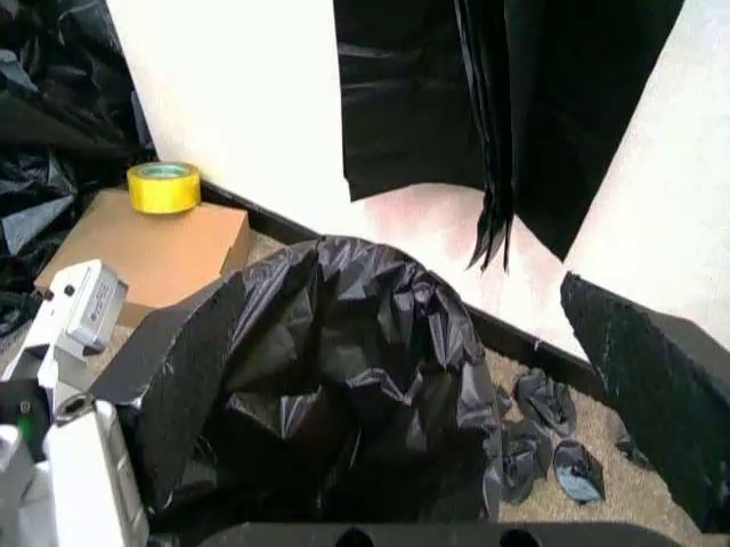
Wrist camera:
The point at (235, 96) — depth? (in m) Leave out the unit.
0.595
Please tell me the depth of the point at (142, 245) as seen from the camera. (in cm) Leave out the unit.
64.5
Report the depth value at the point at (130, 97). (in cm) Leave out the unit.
73.7
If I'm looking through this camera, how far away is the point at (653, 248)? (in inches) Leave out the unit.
16.4
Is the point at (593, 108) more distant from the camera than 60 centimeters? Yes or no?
no
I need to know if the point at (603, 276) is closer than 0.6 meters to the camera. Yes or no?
yes
